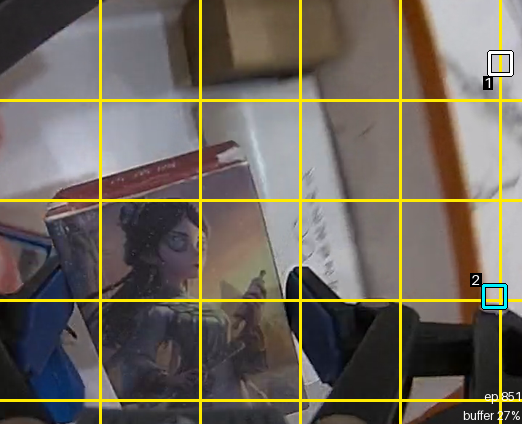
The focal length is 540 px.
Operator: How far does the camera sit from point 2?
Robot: 36.6 cm.
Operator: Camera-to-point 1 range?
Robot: 37.2 cm.
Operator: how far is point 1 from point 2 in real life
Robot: 17.1 cm.
